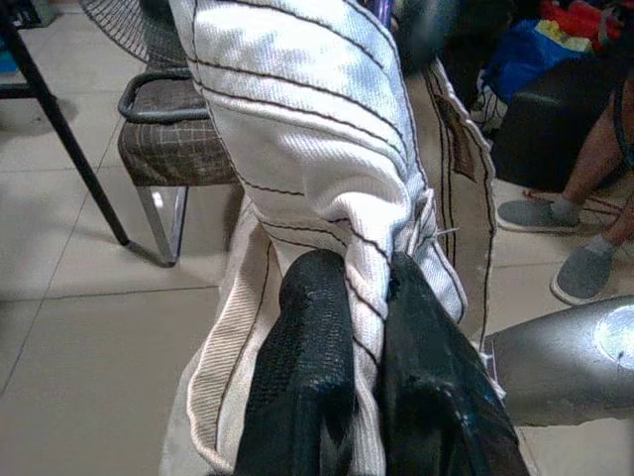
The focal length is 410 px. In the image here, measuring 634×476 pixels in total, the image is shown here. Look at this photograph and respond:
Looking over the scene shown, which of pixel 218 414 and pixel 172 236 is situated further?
pixel 172 236

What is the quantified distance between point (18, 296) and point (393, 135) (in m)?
1.26

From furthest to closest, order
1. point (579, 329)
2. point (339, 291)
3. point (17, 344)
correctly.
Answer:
point (17, 344), point (579, 329), point (339, 291)

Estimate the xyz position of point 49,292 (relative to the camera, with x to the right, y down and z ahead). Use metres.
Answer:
(-0.706, 0.141, 1.054)

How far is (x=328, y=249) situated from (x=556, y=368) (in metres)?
0.29

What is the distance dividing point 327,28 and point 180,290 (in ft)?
3.54

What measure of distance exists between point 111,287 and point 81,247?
0.19 meters

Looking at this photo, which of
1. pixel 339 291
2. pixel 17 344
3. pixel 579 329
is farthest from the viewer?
pixel 17 344

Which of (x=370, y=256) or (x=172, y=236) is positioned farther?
(x=172, y=236)

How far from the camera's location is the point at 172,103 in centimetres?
91.5

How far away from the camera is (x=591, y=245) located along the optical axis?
1.12 meters

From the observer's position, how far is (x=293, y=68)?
7.5 centimetres

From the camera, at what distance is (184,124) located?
0.87 m

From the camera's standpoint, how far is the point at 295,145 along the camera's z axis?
0.257 ft

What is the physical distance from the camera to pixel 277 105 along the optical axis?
7.7 cm

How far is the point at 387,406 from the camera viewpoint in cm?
6.2

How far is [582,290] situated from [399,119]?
1209 mm

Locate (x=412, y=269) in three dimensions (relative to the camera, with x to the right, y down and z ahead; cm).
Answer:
(1.8, 0.6, 7.7)

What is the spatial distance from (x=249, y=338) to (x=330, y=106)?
0.07m

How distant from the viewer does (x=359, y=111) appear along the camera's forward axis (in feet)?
0.25

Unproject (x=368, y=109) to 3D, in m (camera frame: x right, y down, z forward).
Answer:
(0.010, -0.024, 0.076)

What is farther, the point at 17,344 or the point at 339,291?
the point at 17,344

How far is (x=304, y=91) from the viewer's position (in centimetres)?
7.5
